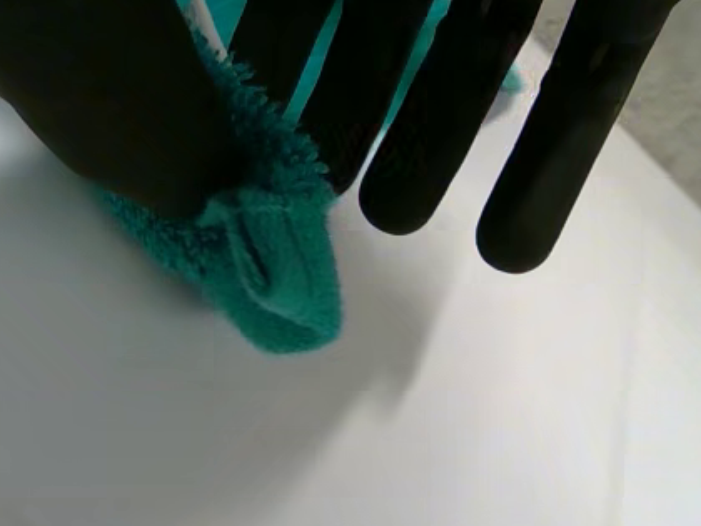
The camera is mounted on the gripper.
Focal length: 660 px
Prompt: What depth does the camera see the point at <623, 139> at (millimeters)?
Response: I'd say 522 mm.

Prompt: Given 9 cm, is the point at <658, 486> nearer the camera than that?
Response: no

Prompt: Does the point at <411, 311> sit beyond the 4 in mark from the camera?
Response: yes

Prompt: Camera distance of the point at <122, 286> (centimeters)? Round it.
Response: Depth: 13 cm.

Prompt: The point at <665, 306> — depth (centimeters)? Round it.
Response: 32 cm.

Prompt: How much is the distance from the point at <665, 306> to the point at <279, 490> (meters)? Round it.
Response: roughly 0.26 m

